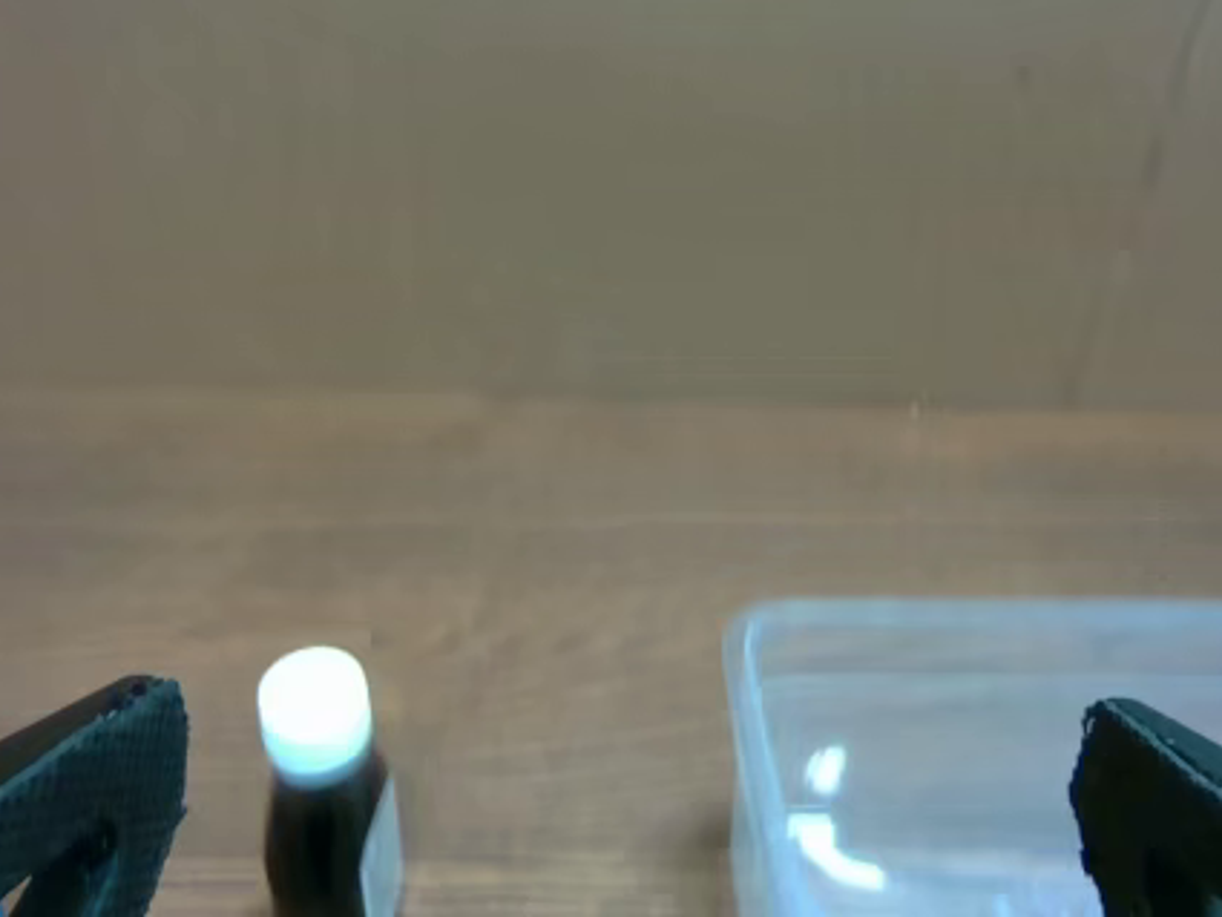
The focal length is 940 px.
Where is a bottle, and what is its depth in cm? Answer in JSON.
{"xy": [332, 817], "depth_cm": 26.6}
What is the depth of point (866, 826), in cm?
36.4
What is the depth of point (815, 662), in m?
0.327
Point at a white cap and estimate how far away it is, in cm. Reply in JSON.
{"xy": [314, 685], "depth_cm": 26.7}
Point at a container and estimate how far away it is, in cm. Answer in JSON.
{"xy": [907, 699], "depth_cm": 33.6}
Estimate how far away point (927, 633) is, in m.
0.324
